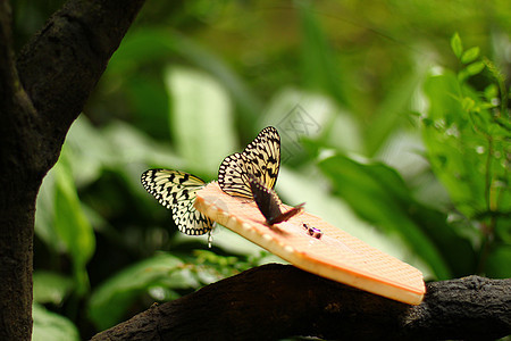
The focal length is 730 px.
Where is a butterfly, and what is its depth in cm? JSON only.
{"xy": [178, 198], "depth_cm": 69.0}
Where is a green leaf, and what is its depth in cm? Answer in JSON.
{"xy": [73, 222], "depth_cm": 96.5}
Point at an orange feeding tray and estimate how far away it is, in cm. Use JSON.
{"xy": [316, 250], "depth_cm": 58.3}
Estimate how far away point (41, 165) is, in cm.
60.2
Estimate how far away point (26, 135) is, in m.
0.586
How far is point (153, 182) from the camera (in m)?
0.689
